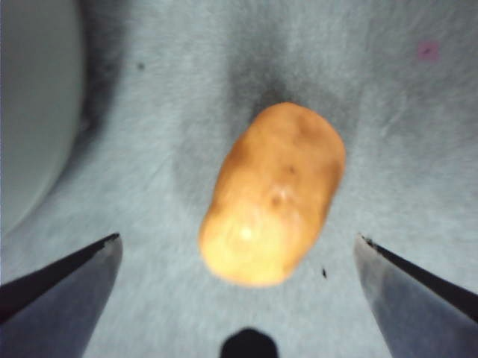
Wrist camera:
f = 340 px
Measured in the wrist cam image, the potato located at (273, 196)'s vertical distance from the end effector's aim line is 1.2 cm up.
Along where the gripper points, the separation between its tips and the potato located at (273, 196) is 1.9 cm.
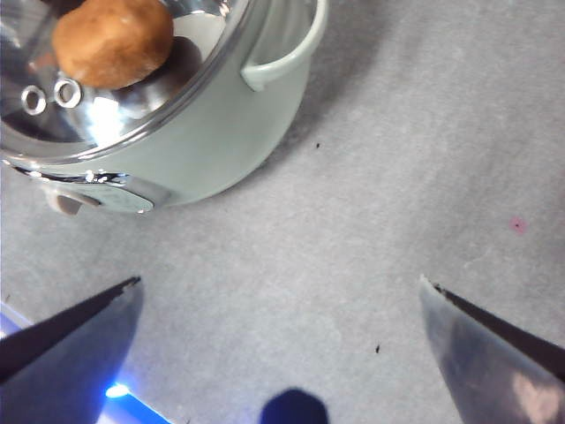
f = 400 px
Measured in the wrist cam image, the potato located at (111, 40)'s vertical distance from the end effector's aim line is 8.2 cm up.
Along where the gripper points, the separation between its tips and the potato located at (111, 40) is 18.6 cm.
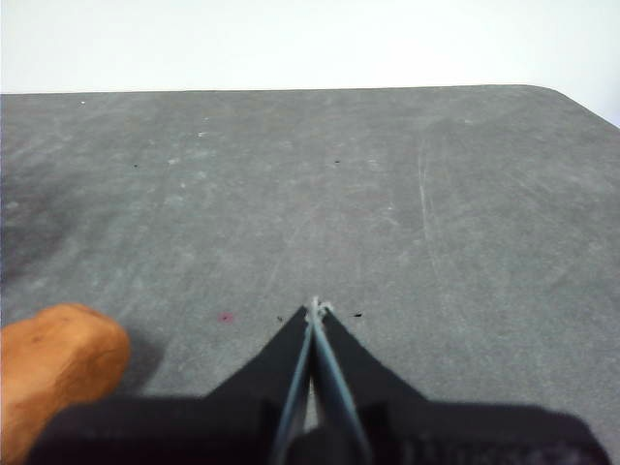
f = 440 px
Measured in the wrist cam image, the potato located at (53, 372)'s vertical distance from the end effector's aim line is 5.9 cm down.
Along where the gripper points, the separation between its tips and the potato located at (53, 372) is 4.7 cm.
